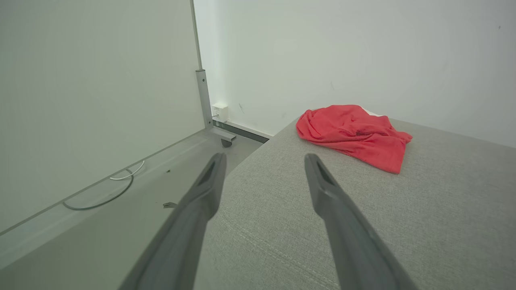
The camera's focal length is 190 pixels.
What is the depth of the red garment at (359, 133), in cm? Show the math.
Actual size ≈ 20.9 cm
Edge pixels: (305, 112), (404, 150)
Size in pixels = sqrt((404 - 305)^2 + (150 - 112)^2) = 106 px
Distance = focal length * actual size / size in pixels = 190 * 20.9 / 106 = 37.5 cm
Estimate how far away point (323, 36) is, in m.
0.674
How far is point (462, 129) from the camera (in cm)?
56.1
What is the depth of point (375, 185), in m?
0.290
